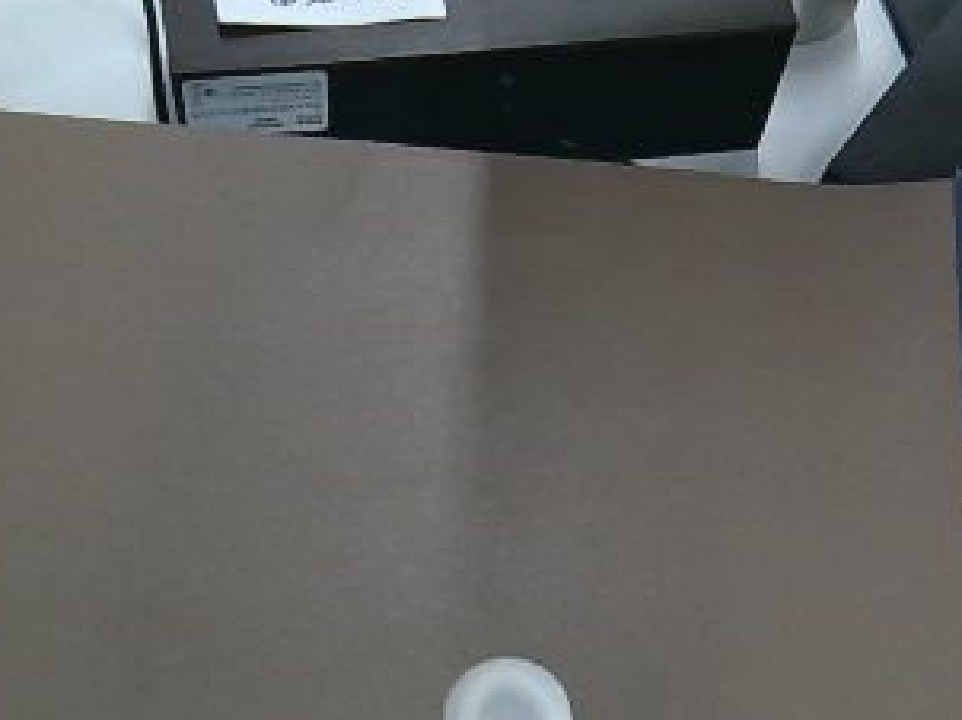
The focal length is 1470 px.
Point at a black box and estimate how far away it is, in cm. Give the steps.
Pixel: (619, 14)
Endpoints: (170, 45), (787, 9)
Span in pixels = √((787 − 170)² + (45 − 9)²) = 618 px
True span ≈ 22.1 cm
Depth = focal length × true span ÷ span in pixels = 1470 × 22.1 ÷ 618 = 52.6 cm
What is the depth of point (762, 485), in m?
0.418
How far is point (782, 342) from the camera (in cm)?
43.8
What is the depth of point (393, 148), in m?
0.451
